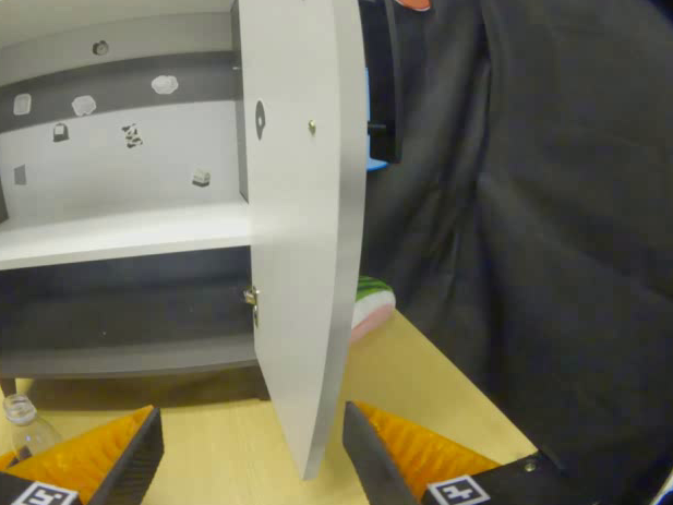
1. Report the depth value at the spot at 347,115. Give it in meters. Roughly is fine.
Maybe 0.16 m.
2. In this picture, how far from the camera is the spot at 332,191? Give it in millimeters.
Around 182 mm.
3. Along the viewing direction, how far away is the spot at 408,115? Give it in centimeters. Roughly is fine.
About 82 cm.
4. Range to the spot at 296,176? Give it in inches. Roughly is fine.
Roughly 9 in from the viewpoint.
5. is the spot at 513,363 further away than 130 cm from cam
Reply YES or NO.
NO.
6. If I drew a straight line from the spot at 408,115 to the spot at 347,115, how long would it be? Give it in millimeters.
About 757 mm, straight-line.
